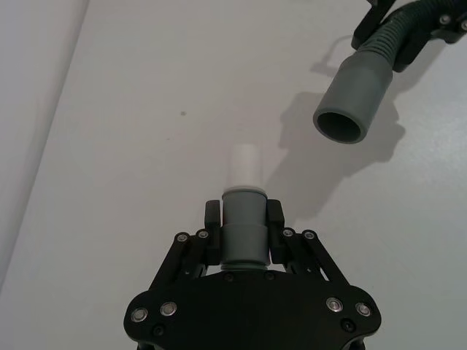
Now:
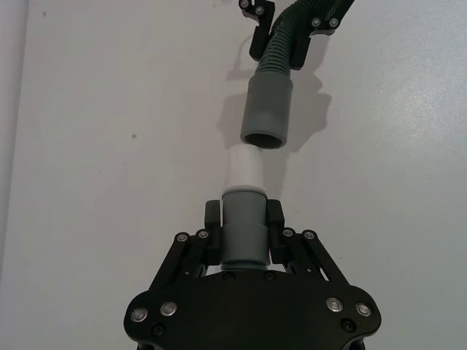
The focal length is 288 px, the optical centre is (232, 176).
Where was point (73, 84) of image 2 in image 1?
[143, 40]
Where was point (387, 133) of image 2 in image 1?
[455, 185]
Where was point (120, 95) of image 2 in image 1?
[188, 65]
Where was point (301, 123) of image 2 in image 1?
[367, 148]
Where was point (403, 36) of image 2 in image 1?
out of view
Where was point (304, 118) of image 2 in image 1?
[372, 144]
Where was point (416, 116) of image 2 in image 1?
out of view
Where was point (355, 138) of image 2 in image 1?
[420, 180]
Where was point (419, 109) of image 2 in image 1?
out of view
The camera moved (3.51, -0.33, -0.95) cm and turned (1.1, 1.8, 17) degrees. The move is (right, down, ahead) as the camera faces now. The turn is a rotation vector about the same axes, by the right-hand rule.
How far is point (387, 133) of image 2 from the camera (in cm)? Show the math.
Match in image 1: (455, 185)
Lens distortion: small
With the camera's turn undone = (455, 185) rotated by (-1.1, -1.8, -17) degrees = (435, 127)
Shift in x = 435 - 387 = 48 px
Pixels from centre = 435 - 232 = 203 px
Depth = (focal length * move right - pixels from centre * move ahead) / shift = (288 * 3.51 - 203 * (-0.95)) / 48 = (1010.88 - (-192.85)) / 48 = 1203.73 / 48 = 25.1 cm
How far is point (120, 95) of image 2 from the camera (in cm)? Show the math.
Match in image 1: (188, 65)
Lens distortion: small
With the camera's turn undone = (188, 65) rotated by (-1.1, -1.8, -17) degrees = (149, 89)
Shift in x = 149 - 120 = 29 px
Pixels from centre = 149 - 232 = -83 px
Depth = (focal length * move right - pixels from centre * move ahead) / shift = (288 * 3.51 - (-83) * (-0.95)) / 29 = (1010.88 - 78.85) / 29 = 932.03 / 29 = 32.1 cm
